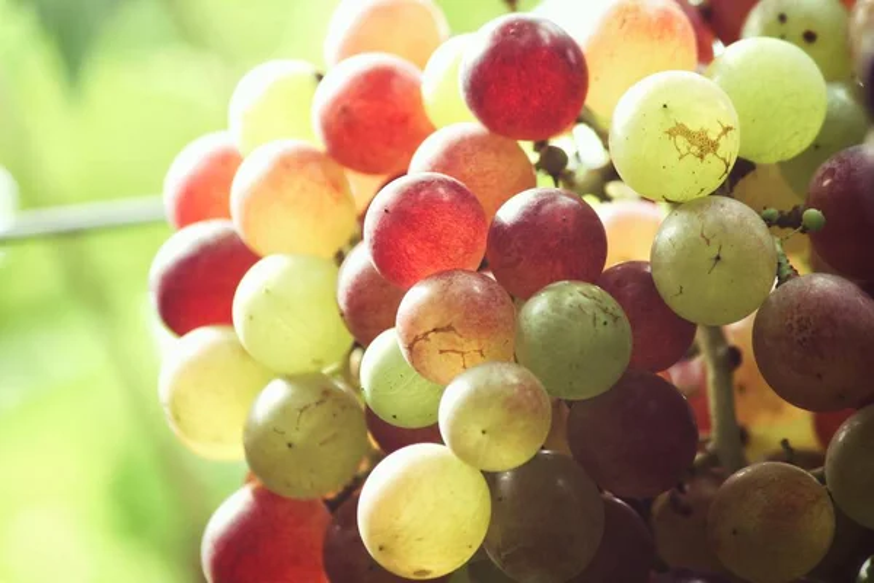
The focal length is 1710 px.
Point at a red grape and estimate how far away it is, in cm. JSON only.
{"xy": [525, 77], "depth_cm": 24.7}
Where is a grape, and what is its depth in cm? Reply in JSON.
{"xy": [634, 436], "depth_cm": 23.6}
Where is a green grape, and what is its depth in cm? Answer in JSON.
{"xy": [423, 512], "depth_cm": 22.9}
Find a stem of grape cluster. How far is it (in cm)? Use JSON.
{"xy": [721, 397], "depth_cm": 25.8}
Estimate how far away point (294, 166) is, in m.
0.263
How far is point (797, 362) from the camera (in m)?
0.232
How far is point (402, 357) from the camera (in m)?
0.239
